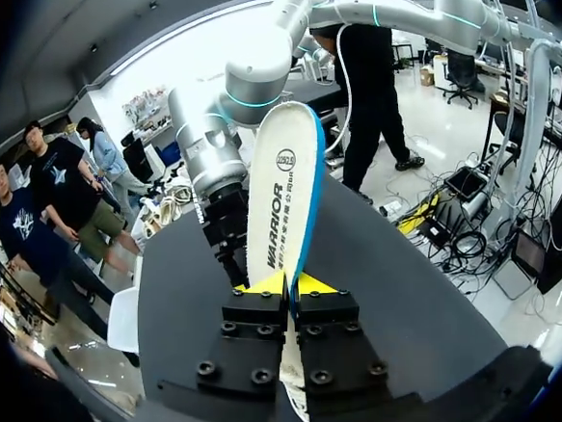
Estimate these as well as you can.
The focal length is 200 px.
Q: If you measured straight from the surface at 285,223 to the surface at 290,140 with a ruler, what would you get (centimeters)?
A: 4.6 centimeters.
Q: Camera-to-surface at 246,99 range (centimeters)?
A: 29.7 centimeters.
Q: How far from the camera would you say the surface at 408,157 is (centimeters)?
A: 142.9 centimeters.
